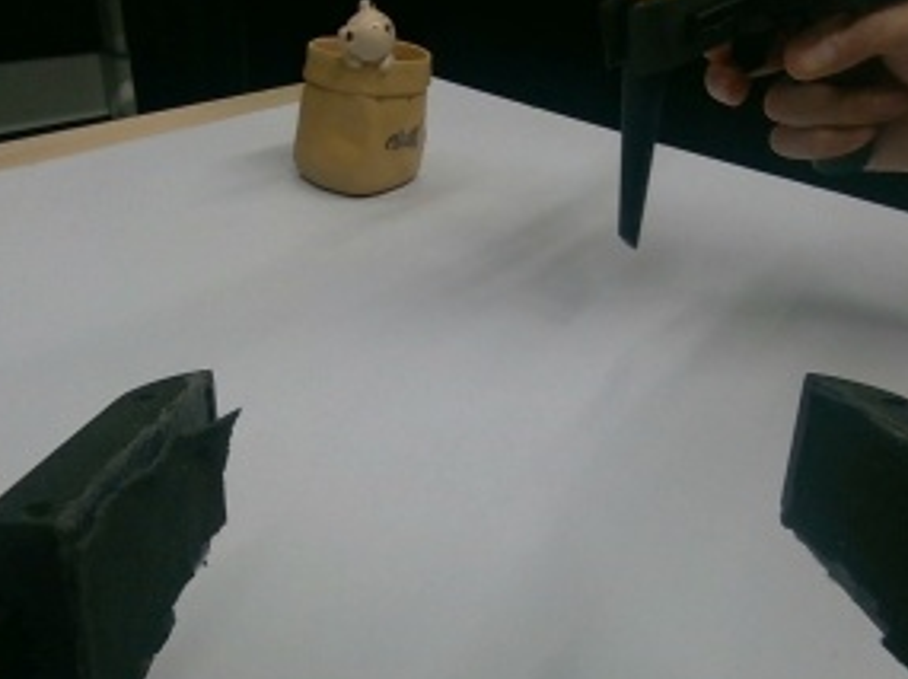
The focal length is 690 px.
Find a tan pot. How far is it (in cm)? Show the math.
Pixel: (361, 116)
Edges: (304, 90), (424, 105)
Size in the image = sqrt((424 - 304)**2 + (105 - 90)**2) = 121 px
Physical size ~ 7.1 cm
Distance from the camera = focal length * physical size / size in the image = 690 * 7.1 / 121 = 40.5 cm
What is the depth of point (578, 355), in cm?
31.1
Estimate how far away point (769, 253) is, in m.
0.428
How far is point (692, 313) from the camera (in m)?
0.355
